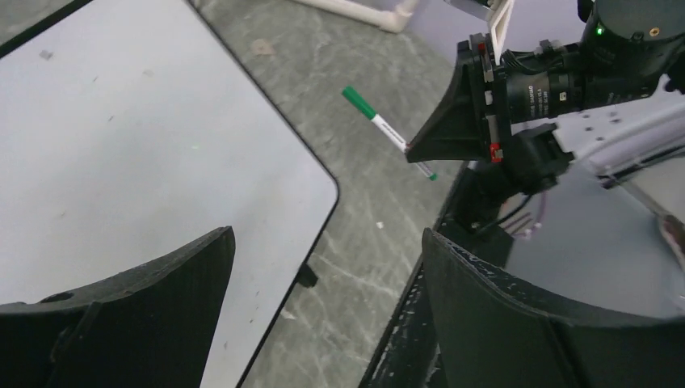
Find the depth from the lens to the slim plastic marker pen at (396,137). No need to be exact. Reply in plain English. I'd say 373 millimetres.
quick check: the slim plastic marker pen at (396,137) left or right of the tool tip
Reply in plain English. Easy: right.
